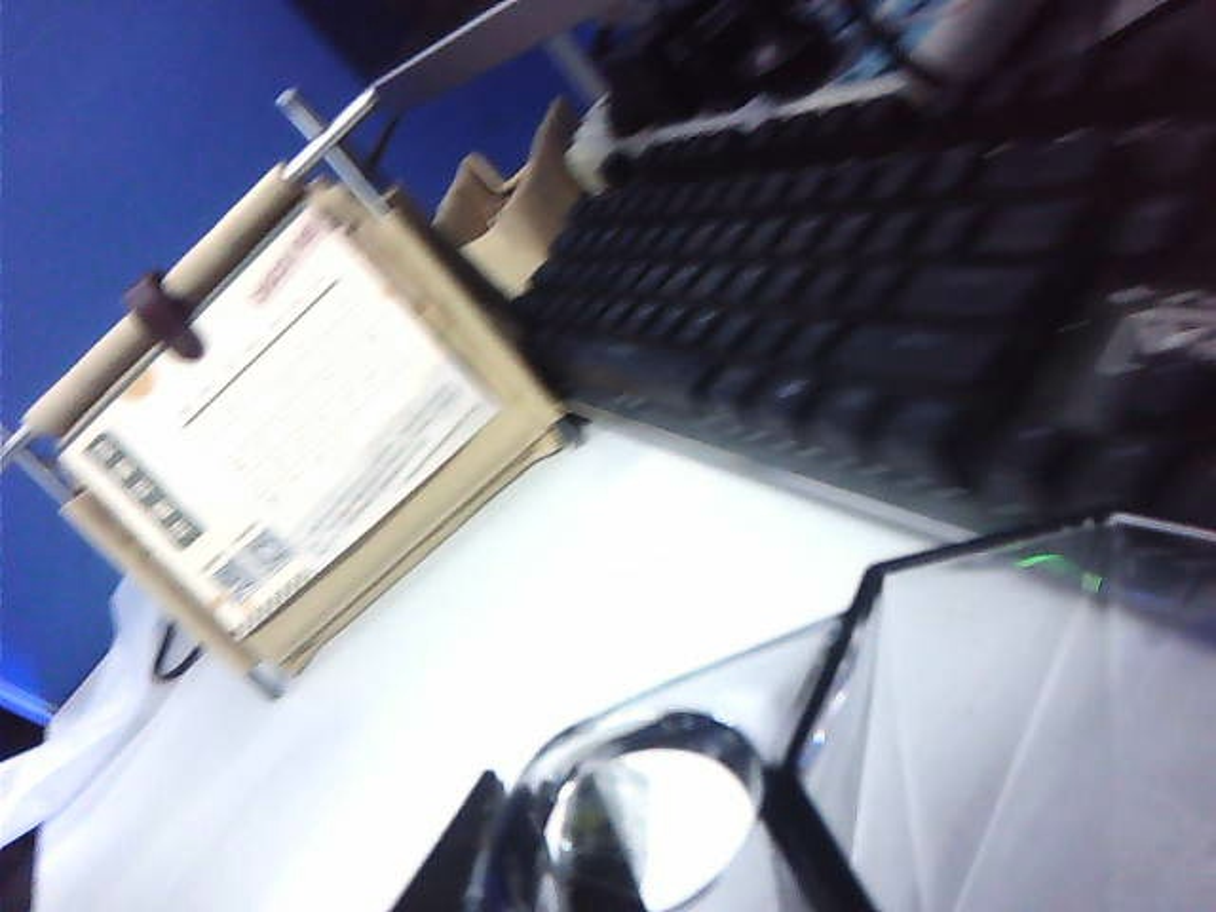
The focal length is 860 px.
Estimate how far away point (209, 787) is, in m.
0.39
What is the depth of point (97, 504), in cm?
38.6
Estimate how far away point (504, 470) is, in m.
0.39
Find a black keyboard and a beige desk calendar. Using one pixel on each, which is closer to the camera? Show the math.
Black keyboard: pixel (943, 312), depth ≈ 22.2 cm
Beige desk calendar: pixel (268, 475), depth ≈ 37.7 cm
Compare the depths: 22.2 < 37.7
Closer to the camera: black keyboard
